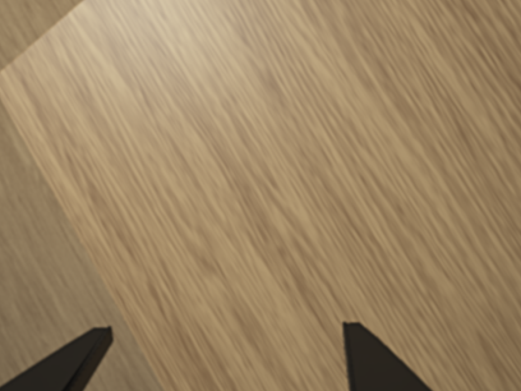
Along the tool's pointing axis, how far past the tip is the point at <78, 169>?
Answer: 0.242 m along the approach axis.
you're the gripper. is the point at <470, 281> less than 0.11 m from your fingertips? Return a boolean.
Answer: false
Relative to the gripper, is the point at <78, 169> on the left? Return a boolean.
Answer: true
